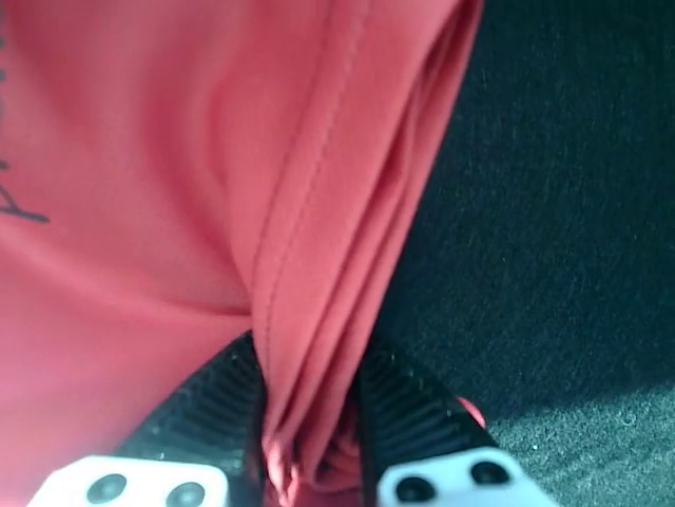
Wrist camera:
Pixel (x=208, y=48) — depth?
Its depth is about 112 mm.
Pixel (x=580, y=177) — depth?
Its depth is about 153 mm.
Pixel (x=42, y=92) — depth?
Its depth is about 108 mm.
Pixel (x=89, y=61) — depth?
Its depth is about 107 mm.
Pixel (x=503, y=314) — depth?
Its depth is about 147 mm.
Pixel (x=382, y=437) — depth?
Its depth is about 87 mm.
